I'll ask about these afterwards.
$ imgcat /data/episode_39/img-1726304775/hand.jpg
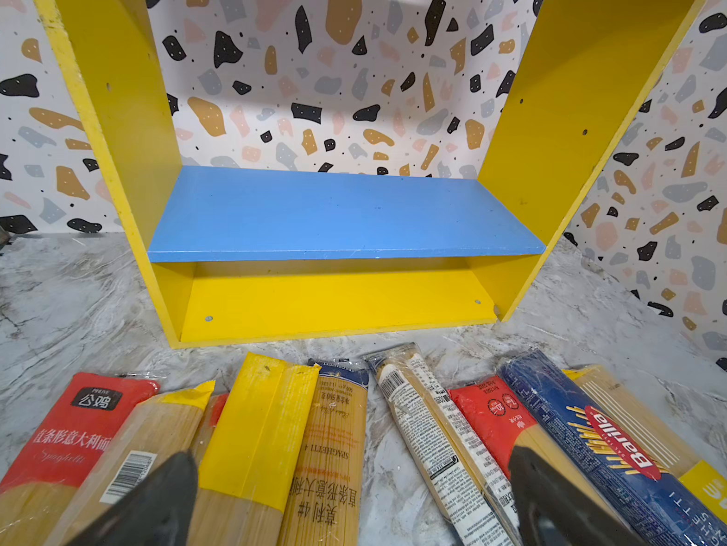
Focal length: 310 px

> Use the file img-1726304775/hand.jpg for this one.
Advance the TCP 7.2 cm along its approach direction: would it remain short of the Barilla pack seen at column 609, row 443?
Yes
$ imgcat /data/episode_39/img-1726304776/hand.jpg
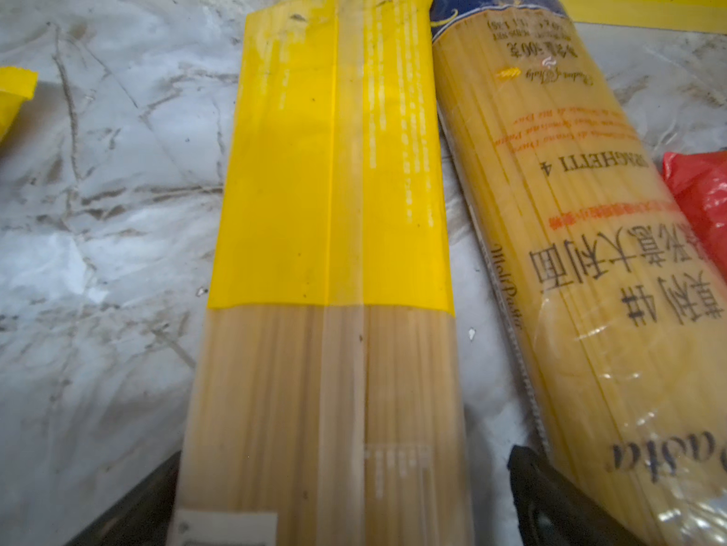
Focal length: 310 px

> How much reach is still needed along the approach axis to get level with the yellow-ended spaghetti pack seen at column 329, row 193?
Approximately 4.1 cm
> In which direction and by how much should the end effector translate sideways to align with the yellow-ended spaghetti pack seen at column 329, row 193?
Left by 0.7 cm
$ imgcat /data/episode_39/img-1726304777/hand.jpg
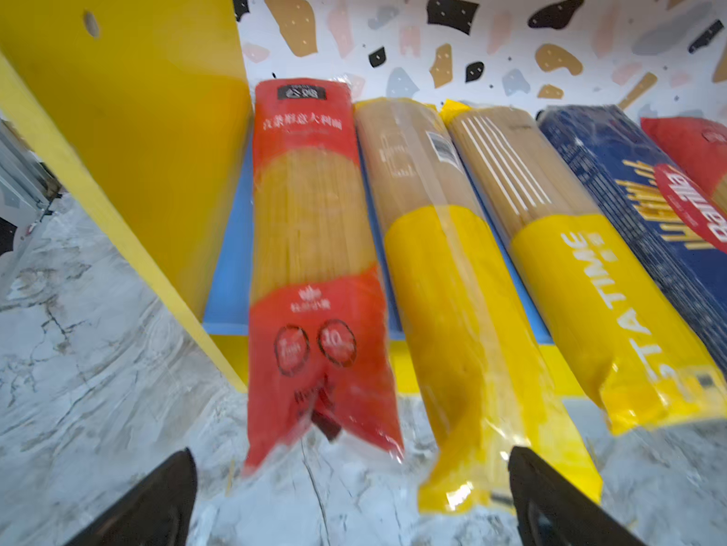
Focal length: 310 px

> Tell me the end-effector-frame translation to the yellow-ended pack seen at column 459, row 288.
Right by 5.7 cm, then up by 1.6 cm, then forward by 8.6 cm
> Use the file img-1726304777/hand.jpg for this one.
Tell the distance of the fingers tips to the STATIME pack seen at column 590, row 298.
Approximately 16.7 cm
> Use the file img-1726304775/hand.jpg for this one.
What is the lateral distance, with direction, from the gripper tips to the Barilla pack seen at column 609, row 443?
Right by 28.7 cm
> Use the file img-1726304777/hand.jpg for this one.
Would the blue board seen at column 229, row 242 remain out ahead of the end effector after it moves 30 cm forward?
No
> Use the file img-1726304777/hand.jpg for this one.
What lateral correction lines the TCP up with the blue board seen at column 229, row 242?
Left by 8.6 cm
